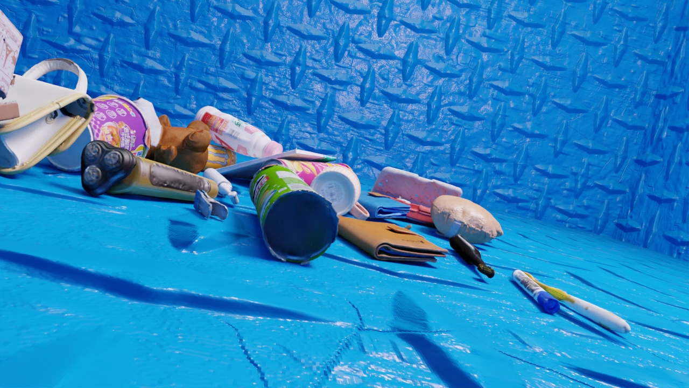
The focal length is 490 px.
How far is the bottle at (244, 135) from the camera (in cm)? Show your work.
Edges: (197, 112), (282, 152)
Actual size ≈ 19.5 cm
Apparent size = sqrt((282 - 197)^2 + (152 - 112)^2) = 94 px
Depth = focal length * actual size / apparent size = 490 * 19.5 / 94 = 101.6 cm
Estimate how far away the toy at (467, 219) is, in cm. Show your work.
Edges: (430, 211), (503, 231)
Actual size ≈ 14.9 cm
Apparent size = sqrt((503 - 430)^2 + (231 - 211)^2) = 76 px
Depth = focal length * actual size / apparent size = 490 * 14.9 / 76 = 96.1 cm
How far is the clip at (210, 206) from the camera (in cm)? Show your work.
Edges: (195, 194), (226, 217)
Actual size ≈ 4.5 cm
Apparent size = sqrt((226 - 195)^2 + (217 - 194)^2) = 39 px
Depth = focal length * actual size / apparent size = 490 * 4.5 / 39 = 56.5 cm
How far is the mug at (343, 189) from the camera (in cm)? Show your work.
Edges: (322, 170), (368, 217)
Actual size ≈ 11.3 cm
Apparent size = sqrt((368 - 322)^2 + (217 - 170)^2) = 66 px
Depth = focal length * actual size / apparent size = 490 * 11.3 / 66 = 83.9 cm
